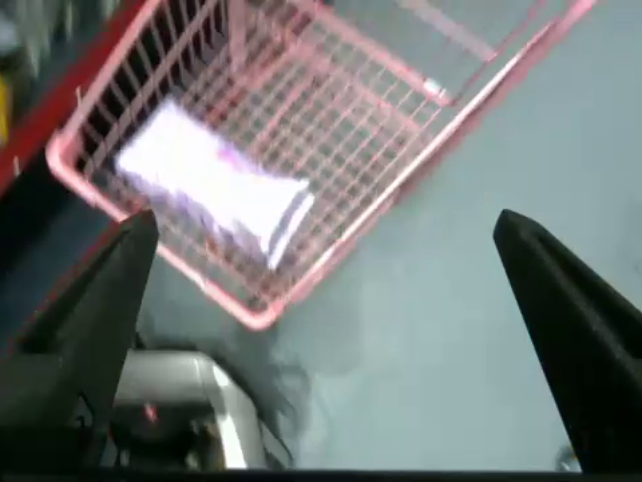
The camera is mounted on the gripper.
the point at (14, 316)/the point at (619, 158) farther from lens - the point at (619, 158)
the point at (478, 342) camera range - 1.120 m
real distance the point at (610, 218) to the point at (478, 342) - 0.493 m
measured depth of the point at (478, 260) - 1.143 m
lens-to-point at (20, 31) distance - 0.649 m
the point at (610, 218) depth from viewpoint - 1.214 m
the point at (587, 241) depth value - 1.202 m
